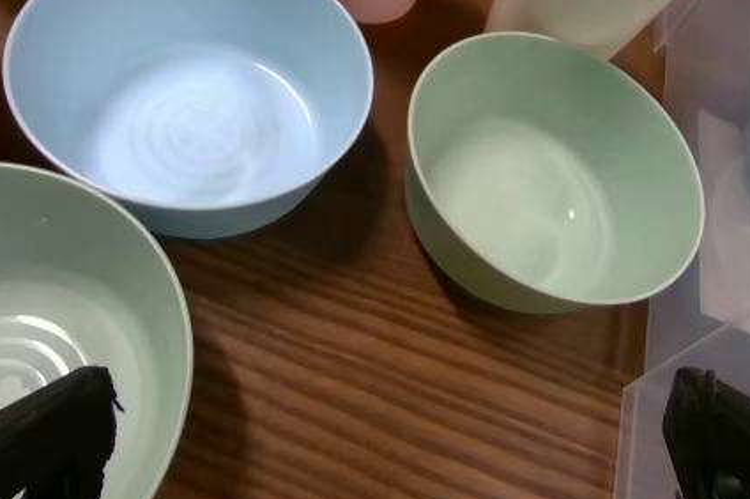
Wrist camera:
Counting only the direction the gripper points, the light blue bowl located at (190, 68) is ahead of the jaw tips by 175 mm.
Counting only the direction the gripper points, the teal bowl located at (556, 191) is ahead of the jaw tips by 164 mm.
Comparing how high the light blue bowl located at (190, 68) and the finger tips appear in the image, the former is higher.
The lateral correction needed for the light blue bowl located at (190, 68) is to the left.
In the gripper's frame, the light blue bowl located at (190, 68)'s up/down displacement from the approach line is 11 mm up.
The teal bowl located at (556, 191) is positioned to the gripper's right.
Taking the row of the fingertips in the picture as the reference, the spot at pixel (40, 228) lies above it.
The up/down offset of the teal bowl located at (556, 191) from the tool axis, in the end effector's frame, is 43 mm down.
